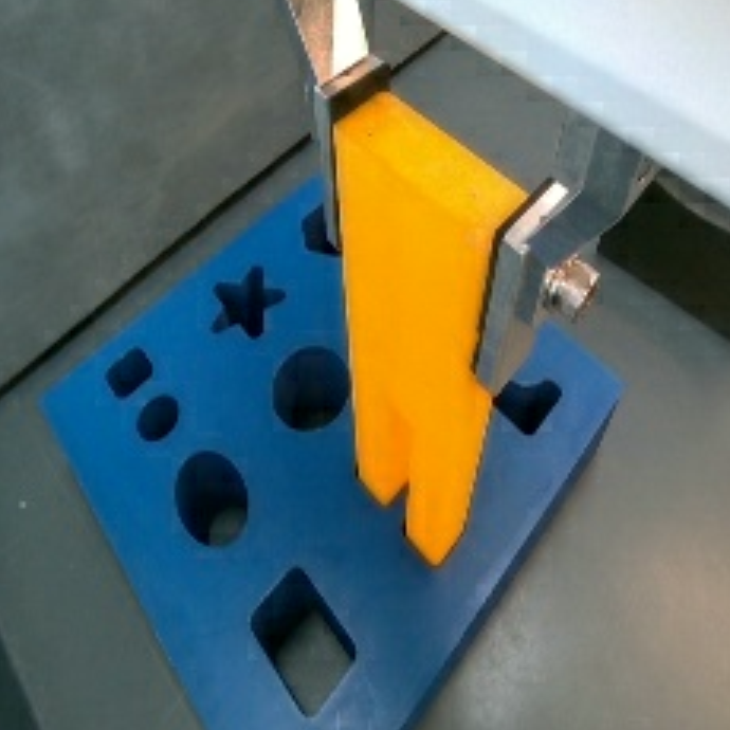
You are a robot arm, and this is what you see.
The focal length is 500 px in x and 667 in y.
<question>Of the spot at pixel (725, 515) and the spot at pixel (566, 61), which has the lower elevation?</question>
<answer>The spot at pixel (725, 515)</answer>
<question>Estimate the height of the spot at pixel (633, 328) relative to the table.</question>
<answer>Roughly 0.000 m</answer>
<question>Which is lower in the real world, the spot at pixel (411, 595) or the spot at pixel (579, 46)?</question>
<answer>The spot at pixel (411, 595)</answer>
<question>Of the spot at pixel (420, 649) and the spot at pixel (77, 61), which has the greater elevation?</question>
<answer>The spot at pixel (77, 61)</answer>
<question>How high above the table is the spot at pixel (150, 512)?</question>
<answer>Roughly 0.048 m</answer>
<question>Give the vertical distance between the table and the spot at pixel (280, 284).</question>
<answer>Roughly 0.048 m</answer>
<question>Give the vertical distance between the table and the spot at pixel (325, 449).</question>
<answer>Roughly 0.048 m</answer>
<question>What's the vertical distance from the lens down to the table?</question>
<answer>Roughly 0.266 m</answer>
